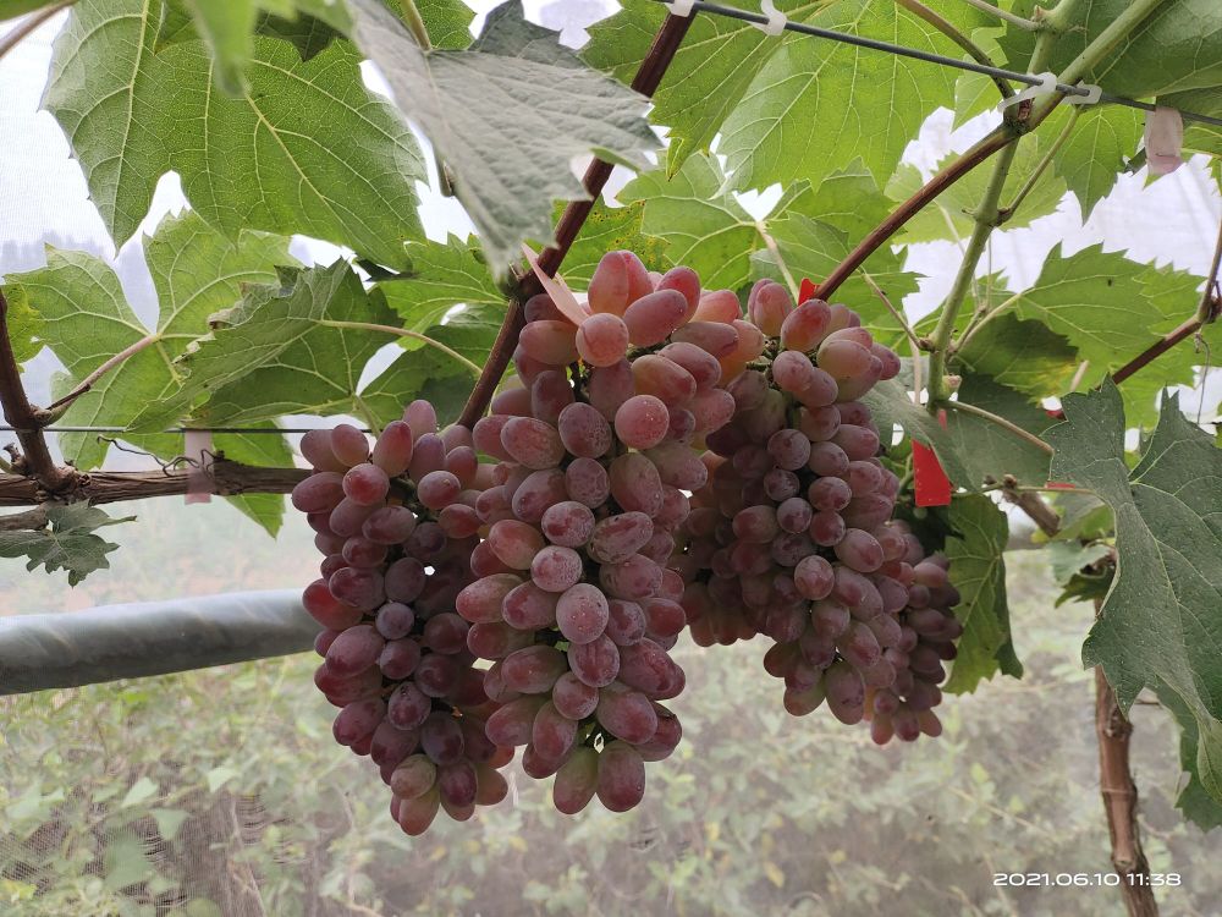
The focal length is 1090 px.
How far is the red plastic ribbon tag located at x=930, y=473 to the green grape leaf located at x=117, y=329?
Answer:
roughly 46cm
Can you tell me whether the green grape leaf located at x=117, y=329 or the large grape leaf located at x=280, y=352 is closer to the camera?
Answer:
the large grape leaf
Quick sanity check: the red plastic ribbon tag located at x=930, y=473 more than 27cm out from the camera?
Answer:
yep
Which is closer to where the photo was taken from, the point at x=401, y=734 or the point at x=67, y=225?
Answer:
the point at x=401, y=734
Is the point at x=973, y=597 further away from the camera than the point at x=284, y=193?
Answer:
yep
